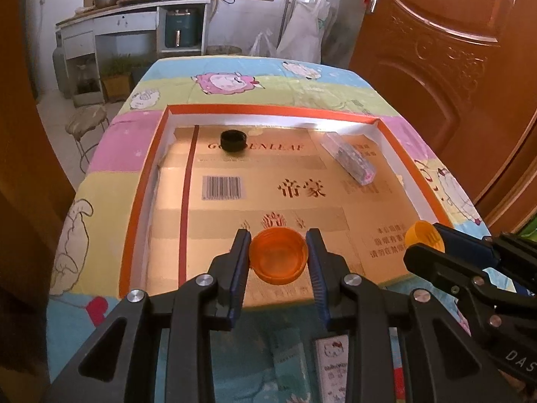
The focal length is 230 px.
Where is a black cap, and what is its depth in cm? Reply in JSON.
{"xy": [232, 139], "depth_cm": 26.1}
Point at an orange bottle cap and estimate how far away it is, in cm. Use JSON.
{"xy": [278, 251], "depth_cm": 11.4}
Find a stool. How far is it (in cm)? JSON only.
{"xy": [85, 120], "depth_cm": 81.9}
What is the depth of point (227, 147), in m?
0.25
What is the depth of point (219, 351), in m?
0.12
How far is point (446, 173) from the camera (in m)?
0.32
